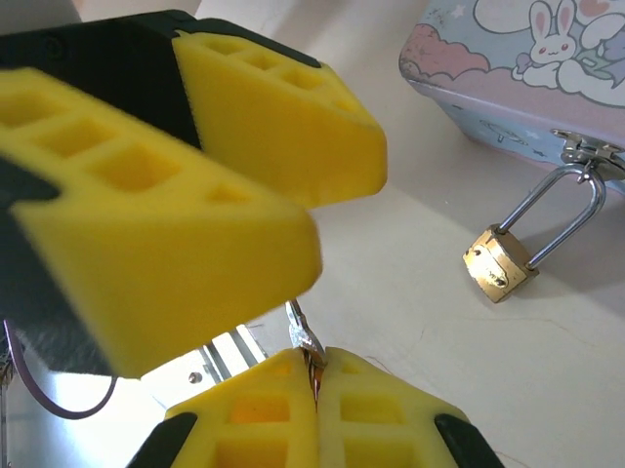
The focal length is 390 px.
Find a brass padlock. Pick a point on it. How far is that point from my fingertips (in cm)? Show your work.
Where the fingertips would meet: pixel (316, 371), depth ≈ 9.4 cm
Brass padlock: pixel (498, 260), depth ≈ 17.9 cm
Ahead = object depth − fingertip depth = 17.9 − 9.4 = 8.5 cm
Right of the fingertips ≈ 8.7 cm
Down from the fingertips ≈ -2.1 cm
Total distance = √(ahead² + right² + down²) = √(8.5² + 8.7² + (-2.1)²) = 12.3 cm
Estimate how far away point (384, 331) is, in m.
0.23
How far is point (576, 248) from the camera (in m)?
0.18
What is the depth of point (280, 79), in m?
0.10
